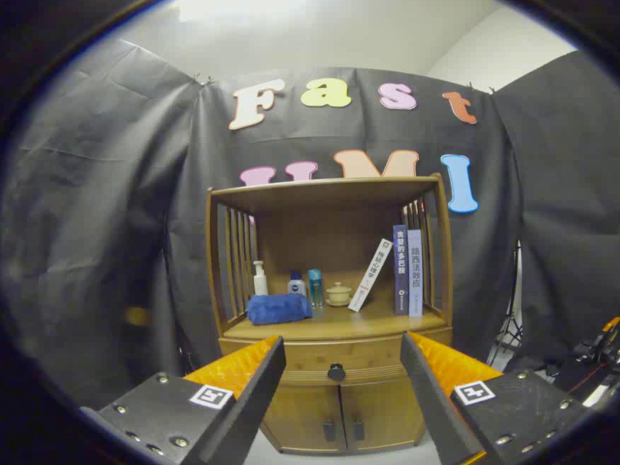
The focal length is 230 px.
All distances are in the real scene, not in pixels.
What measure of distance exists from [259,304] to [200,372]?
20.93 inches

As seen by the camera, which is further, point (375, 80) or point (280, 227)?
point (375, 80)

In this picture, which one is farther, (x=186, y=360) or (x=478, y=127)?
(x=478, y=127)

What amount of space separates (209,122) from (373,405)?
4.617ft

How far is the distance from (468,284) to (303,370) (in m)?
0.804

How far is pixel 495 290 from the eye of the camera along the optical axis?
0.814 meters

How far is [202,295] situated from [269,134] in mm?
835

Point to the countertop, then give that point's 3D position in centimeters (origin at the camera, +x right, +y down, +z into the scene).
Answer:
[340,323], at (7.1, 26.5, 54.4)

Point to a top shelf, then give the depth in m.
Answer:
(325, 191), 0.587 m

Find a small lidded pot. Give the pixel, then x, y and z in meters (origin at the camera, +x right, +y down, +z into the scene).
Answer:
(339,294), at (0.090, 0.224, 0.704)

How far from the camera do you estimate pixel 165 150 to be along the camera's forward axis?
837mm

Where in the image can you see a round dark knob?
[335, 372]

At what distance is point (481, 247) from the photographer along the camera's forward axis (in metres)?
0.799

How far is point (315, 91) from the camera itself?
977mm

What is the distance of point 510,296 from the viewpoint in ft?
2.762

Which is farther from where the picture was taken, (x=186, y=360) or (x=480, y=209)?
(x=480, y=209)

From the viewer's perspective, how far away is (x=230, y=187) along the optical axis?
95.9 centimetres

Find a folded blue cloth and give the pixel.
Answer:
(278, 308)

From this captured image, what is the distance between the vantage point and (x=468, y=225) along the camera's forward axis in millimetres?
838

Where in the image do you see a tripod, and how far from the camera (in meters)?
(511,325), 0.870 meters

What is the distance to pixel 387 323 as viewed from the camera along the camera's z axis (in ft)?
1.655

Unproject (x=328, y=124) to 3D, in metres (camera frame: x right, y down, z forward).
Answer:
(0.063, -0.560, 0.947)

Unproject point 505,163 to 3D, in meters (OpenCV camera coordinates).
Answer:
(0.955, -0.437, 0.810)
